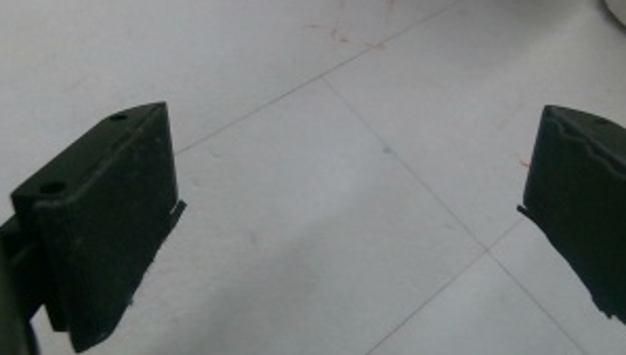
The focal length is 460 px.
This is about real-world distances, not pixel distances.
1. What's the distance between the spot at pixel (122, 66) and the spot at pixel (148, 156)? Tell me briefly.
10.9 centimetres or so.
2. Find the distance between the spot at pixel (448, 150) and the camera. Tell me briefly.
Roughly 17.4 centimetres from the viewpoint.
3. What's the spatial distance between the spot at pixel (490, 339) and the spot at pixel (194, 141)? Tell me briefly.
Best guess: 12.0 centimetres.
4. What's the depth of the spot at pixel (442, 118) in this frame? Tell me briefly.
Looks like 18.0 centimetres.
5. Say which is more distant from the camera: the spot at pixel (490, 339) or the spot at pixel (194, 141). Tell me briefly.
That would be the spot at pixel (194, 141).
